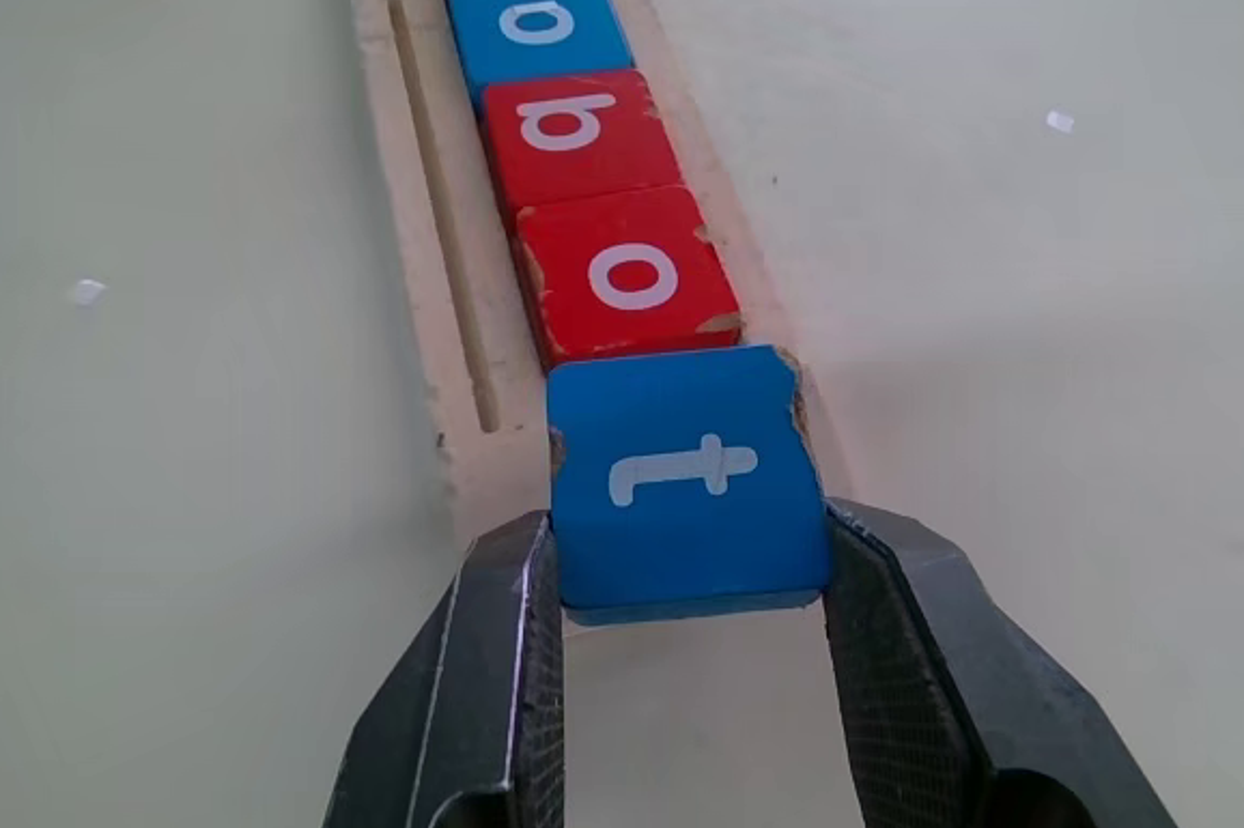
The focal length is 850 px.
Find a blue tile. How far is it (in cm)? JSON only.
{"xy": [685, 497], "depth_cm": 9.7}
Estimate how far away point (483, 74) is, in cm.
15.6
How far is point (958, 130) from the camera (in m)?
0.159
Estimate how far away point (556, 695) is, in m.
0.082
